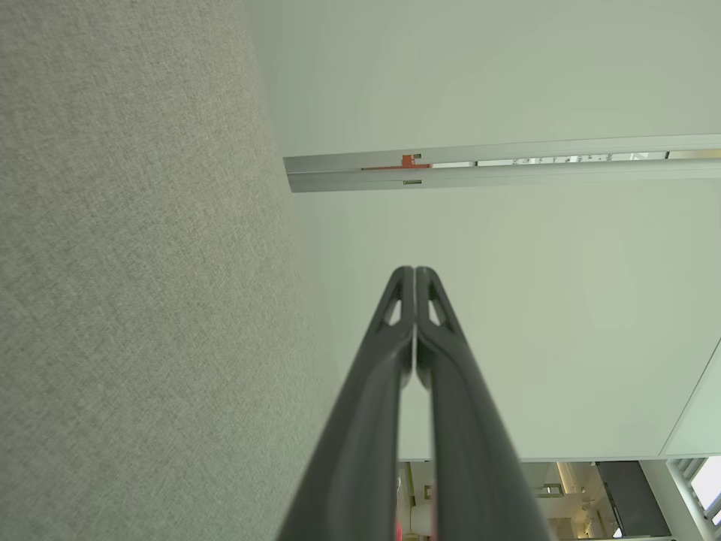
### what is distance of the spot at pixel (628, 428) to the camera
Approx. 37.9 inches

### camera to the spot at pixel (568, 425) distance pls
Approx. 38.9 inches

### The spot at pixel (122, 51) nearer to the lens than the spot at pixel (373, 186)?
Yes

### Give an estimate of the distance between the spot at pixel (628, 428) and the spot at pixel (386, 152).
Approx. 40.6 inches

### What's the straight distance from the spot at pixel (373, 186) over to the spot at pixel (297, 403)?
Approx. 17.5 inches

### Give the 3D distance separating the spot at pixel (568, 425) and the spot at pixel (245, 261).
Approx. 42.2 inches

### Which one is more distant from the lens: the spot at pixel (386, 152) or the spot at pixel (245, 261)?
The spot at pixel (386, 152)

### the depth at the spot at pixel (297, 403)?
Approx. 15.4 inches

